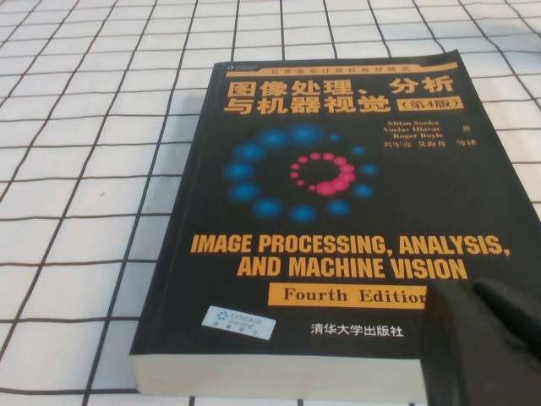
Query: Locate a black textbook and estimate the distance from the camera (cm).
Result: 321,212, 28.0 cm
